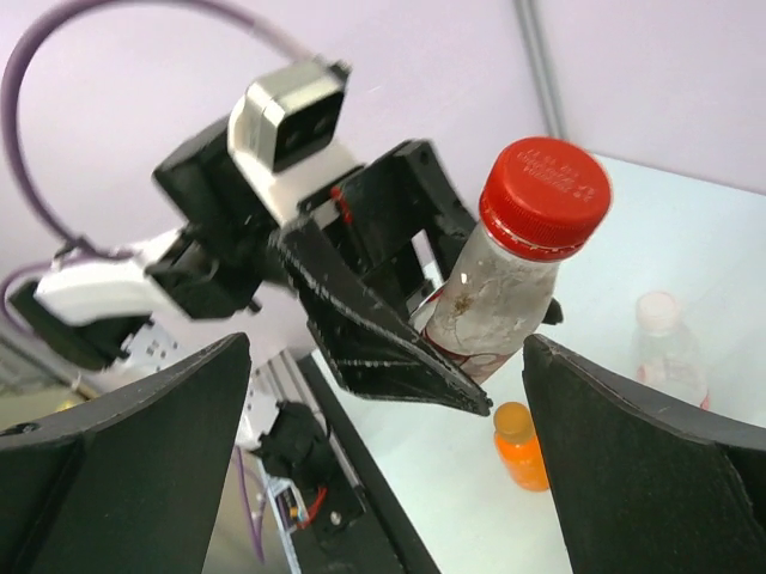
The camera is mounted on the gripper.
lateral correction for the white cap @ [658, 310]: 223 millimetres to the right
lateral correction for the red cap @ [546, 196]: 50 millimetres to the right
lateral correction for the bottle @ [517, 443]: 135 millimetres to the right
the white cap @ [658, 310] offset from the fingertips along pointing direction: 146 millimetres
fingers to the red cap @ [546, 196] forward along the approach axis: 32 millimetres
